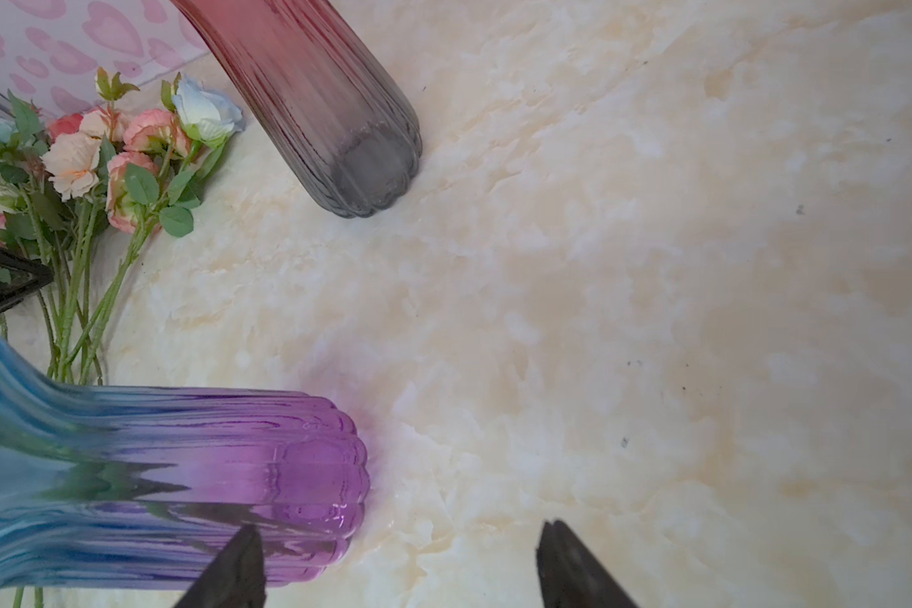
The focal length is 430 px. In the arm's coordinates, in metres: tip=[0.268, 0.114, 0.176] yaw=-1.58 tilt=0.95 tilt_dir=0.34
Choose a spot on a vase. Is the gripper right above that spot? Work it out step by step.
Vase: pixel (36, 480)
Spot straight below the gripper: (527, 517)
Error right in the picture ~ -0.105 m
Error up in the picture ~ 0.014 m
Picture right, in the arm's axes = (cos(yaw), sin(yaw)) = (cos(-1.58), sin(-1.58)) = (-0.009, -1.000)
Picture up, in the arm's axes = (-sin(yaw), cos(yaw)) = (1.000, -0.009)
Move = error right * picture right + error up * picture up = -0.105 * (-0.009, -1.000) + 0.014 * (1.000, -0.009) = (0.015, 0.105) m
New position = tip + move = (0.268, 0.114) + (0.015, 0.105) = (0.283, 0.219) m
Distance to move = sqrt(0.015**2 + 0.105**2) = 0.106 m
Lined up (within 0.02 m)? 0.106 >= 0.02, so no
